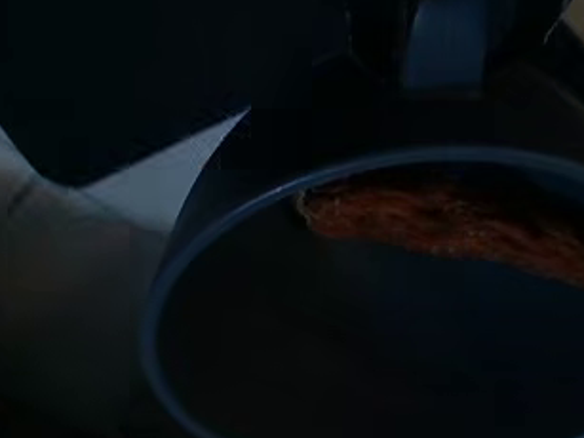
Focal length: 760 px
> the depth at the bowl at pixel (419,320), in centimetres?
roughly 17.5 centimetres
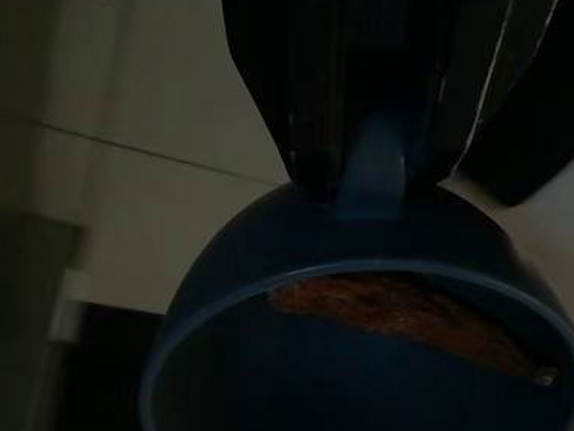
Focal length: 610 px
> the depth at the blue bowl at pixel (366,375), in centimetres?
roughly 16.9 centimetres
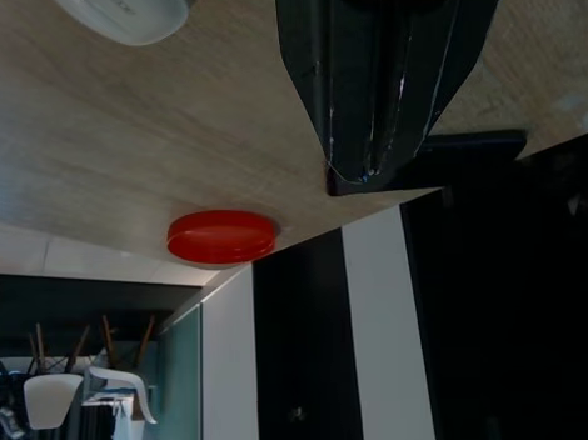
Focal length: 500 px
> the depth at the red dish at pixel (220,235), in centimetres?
roughly 55.7 centimetres
